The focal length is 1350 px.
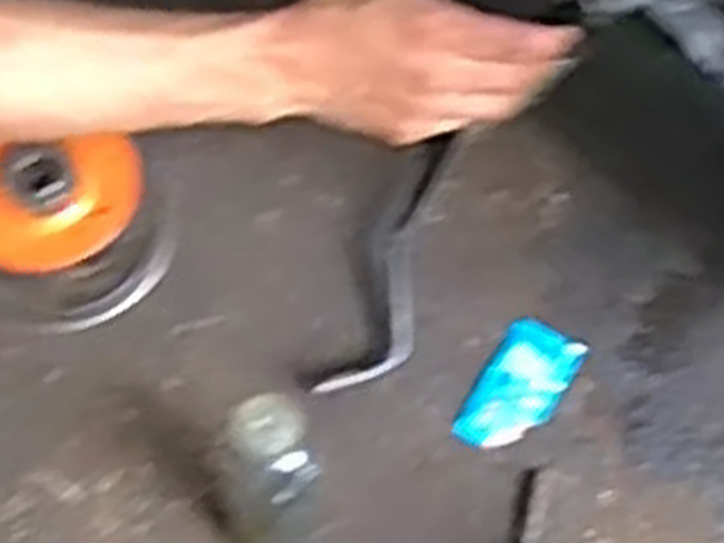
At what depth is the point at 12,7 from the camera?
658mm

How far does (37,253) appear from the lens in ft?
2.73

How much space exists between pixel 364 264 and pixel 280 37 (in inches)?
8.69

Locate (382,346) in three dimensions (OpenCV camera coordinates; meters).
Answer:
(0.013, 0.048, 0.860)

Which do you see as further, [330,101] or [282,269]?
[282,269]

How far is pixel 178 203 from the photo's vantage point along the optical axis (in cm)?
92.0

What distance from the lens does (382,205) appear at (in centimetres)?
89.4

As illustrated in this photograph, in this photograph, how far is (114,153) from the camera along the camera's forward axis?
0.84 m

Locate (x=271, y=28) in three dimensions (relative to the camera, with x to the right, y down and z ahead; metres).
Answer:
(-0.046, -0.122, 0.703)

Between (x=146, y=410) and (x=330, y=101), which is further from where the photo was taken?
(x=146, y=410)

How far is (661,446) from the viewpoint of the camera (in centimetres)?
85.9

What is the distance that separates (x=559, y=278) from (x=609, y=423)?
10.5 centimetres

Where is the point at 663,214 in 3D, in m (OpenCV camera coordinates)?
(0.205, -0.038, 0.920)

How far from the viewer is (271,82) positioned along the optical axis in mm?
707

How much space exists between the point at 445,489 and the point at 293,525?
0.423 ft

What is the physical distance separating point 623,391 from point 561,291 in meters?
0.08

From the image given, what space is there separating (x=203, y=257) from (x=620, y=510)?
1.049ft

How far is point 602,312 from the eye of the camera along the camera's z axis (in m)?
0.89

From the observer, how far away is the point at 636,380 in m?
0.88

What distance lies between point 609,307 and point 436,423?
0.14 metres
